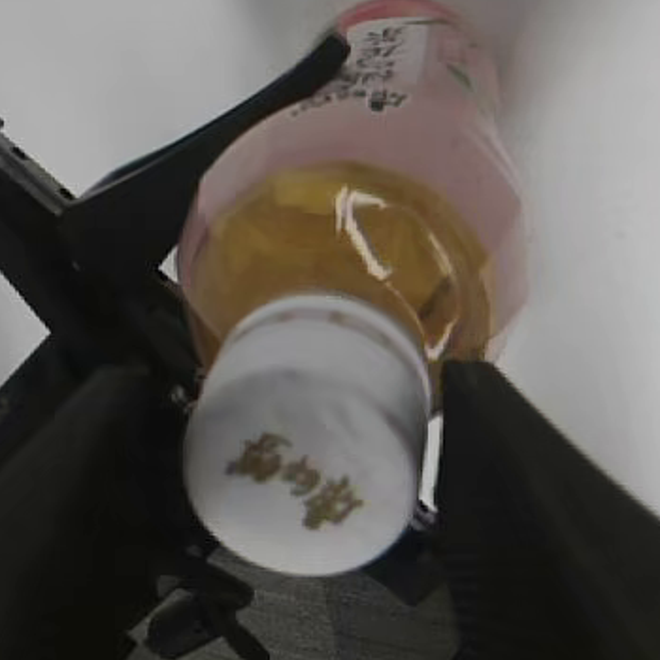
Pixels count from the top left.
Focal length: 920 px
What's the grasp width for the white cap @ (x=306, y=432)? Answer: 3 cm
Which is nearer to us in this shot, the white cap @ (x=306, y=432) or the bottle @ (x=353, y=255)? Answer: the white cap
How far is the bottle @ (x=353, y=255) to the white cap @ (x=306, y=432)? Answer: 4 cm
